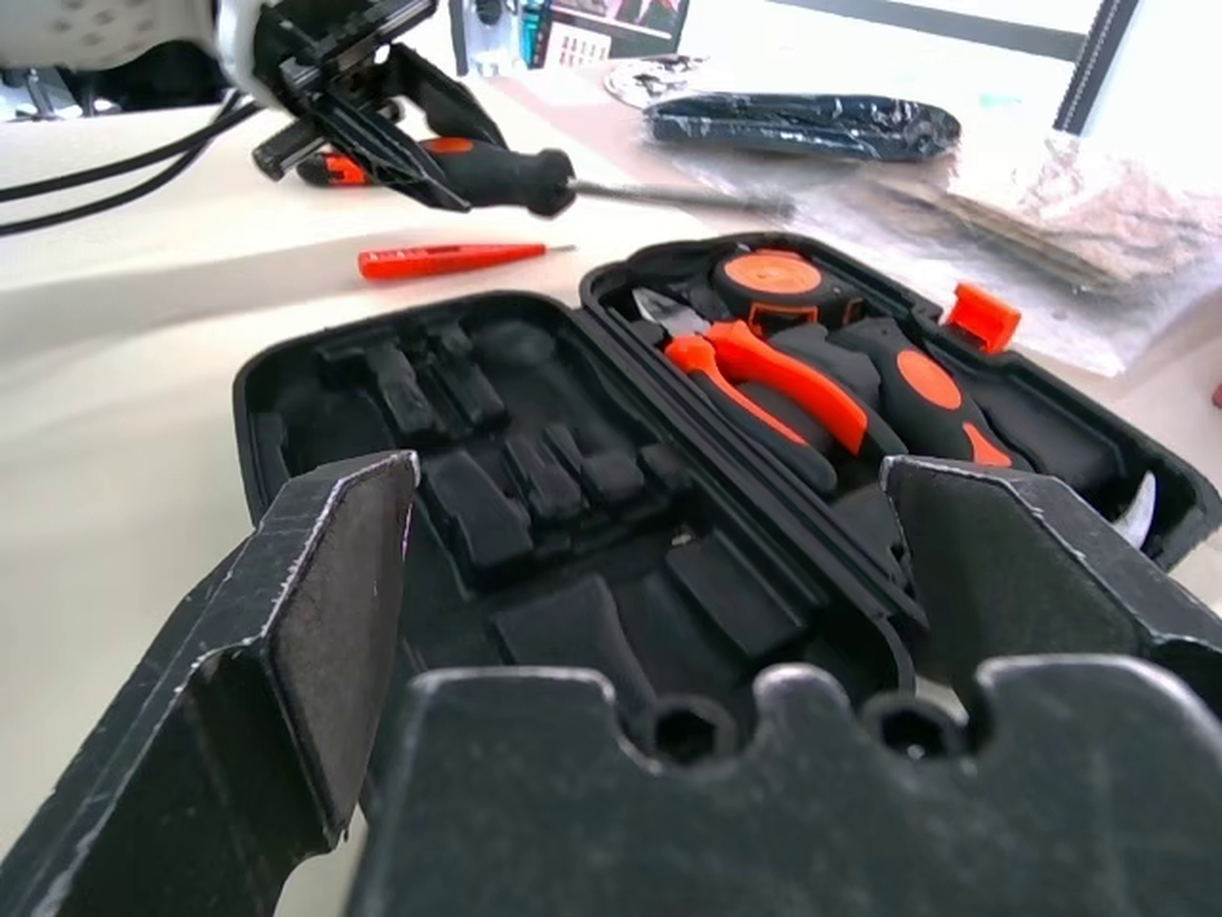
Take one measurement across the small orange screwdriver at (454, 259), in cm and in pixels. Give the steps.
Actual span ≈ 12.1 cm
Edges: (357, 267), (569, 251)
Span in pixels = √((569 − 357)² + (267 − 251)²) = 213 px
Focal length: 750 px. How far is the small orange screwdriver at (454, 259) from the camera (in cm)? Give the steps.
Depth = focal length × actual span / span in pixels = 750 × 12.1 / 213 = 42.6 cm
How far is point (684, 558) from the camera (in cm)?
23.7
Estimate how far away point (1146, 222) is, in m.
0.43
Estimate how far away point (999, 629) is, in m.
0.07
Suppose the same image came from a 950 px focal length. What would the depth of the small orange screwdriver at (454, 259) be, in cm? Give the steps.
Depth = focal length × actual span / span in pixels = 950 × 12.1 / 213 = 54.0 cm
